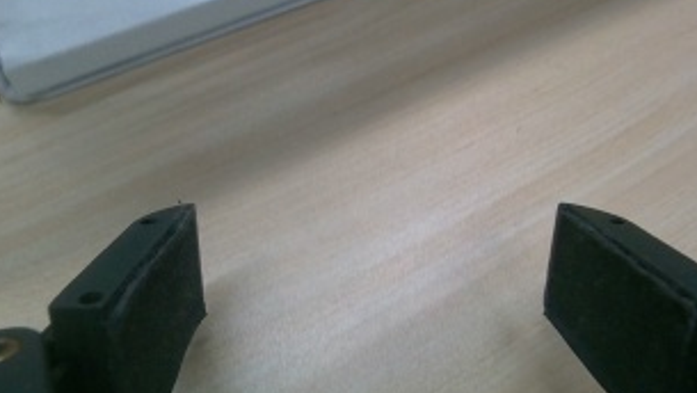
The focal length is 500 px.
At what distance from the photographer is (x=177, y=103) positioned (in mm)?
139

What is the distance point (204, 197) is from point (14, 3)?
80 millimetres

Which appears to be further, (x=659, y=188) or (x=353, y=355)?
(x=659, y=188)

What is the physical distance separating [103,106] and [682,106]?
170 millimetres

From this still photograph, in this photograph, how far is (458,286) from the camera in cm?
11.7

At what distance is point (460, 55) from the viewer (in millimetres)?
158

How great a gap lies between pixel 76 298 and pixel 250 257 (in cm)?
5.4

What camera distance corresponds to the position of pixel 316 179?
0.129 meters

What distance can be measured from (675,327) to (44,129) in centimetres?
14.6

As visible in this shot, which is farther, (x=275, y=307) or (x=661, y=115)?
(x=661, y=115)

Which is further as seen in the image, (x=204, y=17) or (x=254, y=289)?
(x=204, y=17)

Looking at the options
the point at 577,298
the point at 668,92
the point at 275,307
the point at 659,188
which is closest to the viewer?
the point at 577,298

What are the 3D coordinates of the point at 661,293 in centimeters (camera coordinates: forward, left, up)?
(7.0, -4.3, -1.4)

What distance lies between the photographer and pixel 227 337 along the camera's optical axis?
106 mm

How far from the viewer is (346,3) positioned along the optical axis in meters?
0.167

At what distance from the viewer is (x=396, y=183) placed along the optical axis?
130 millimetres

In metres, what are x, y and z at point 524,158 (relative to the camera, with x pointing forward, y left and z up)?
(0.138, -0.048, 0.010)

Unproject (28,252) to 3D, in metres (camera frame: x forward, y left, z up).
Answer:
(0.111, 0.075, -0.013)

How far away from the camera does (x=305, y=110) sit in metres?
0.141

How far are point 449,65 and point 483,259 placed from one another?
65 mm

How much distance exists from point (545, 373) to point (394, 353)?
0.107ft

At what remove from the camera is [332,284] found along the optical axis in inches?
4.49

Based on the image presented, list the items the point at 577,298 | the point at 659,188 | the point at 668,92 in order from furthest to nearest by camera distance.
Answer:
the point at 668,92 > the point at 659,188 > the point at 577,298
